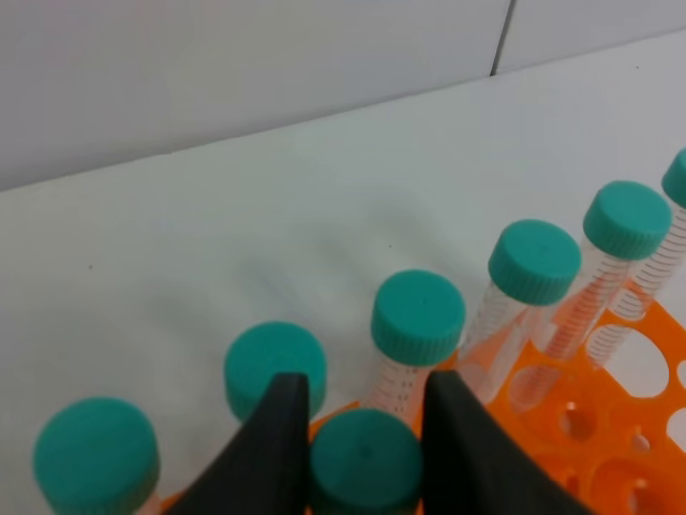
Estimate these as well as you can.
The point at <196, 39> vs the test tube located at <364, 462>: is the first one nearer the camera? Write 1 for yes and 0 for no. 0
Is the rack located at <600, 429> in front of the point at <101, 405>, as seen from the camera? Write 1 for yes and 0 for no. 0
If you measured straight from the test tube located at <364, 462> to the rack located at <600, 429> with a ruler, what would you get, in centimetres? 15.1 cm.
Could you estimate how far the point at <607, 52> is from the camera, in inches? 19.7 in.
